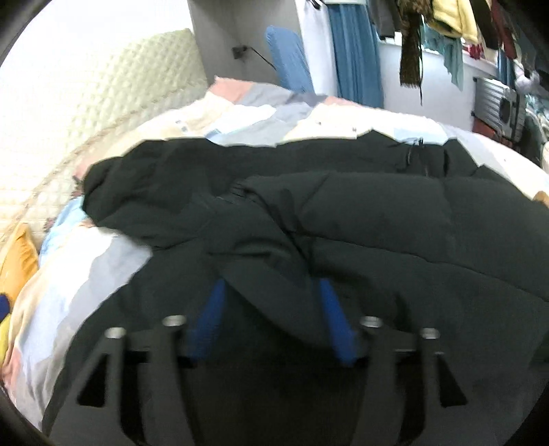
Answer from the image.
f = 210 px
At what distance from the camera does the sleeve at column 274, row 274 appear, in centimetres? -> 13.4 centimetres.
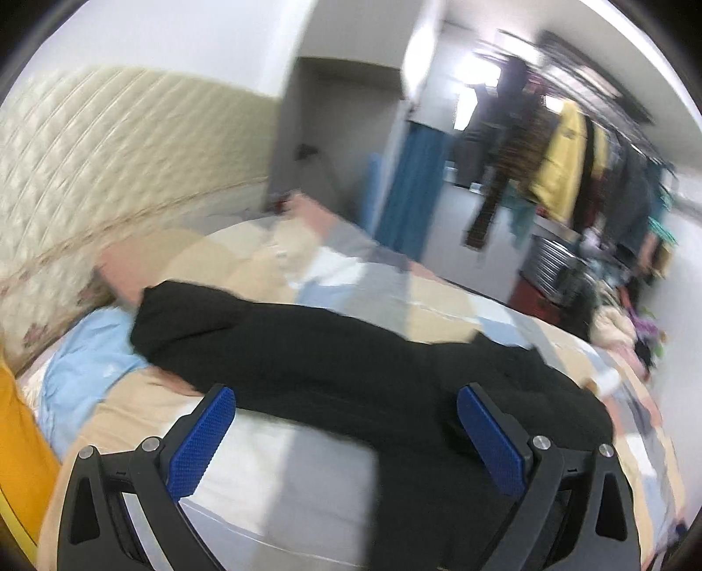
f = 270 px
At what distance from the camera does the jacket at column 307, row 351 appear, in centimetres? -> 36.3 centimetres.
